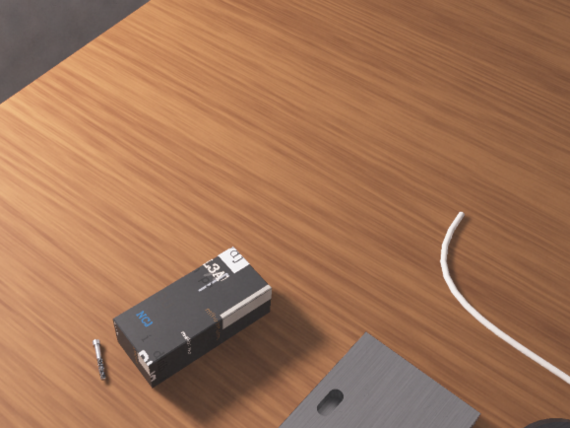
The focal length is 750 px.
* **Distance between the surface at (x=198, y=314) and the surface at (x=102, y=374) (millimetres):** 85 mm
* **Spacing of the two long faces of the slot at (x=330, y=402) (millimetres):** 11 mm
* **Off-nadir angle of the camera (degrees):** 40 degrees
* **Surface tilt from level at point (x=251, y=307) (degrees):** 89 degrees
